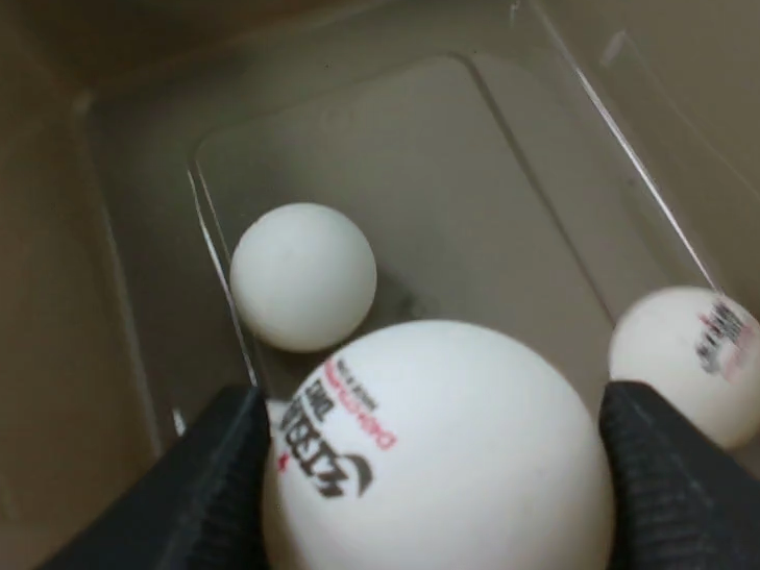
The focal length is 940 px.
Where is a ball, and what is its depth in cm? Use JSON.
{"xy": [440, 467], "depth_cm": 8.9}
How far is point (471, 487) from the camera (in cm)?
8.8
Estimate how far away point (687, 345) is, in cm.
22.5
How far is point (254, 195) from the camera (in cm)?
29.8
